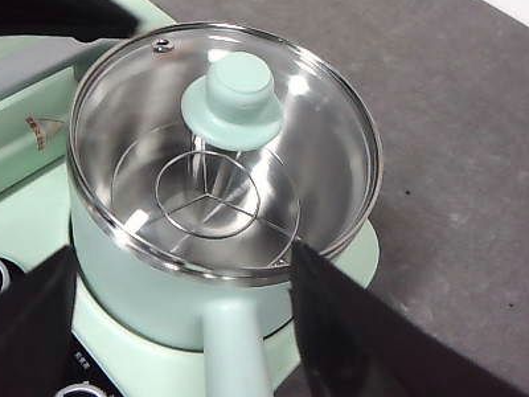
The left-right offset of the pot located at (x=167, y=150) with respect to the end effector is 0.01 m left.
To be level with the pot located at (x=167, y=150), the gripper must still advance 0.20 m.
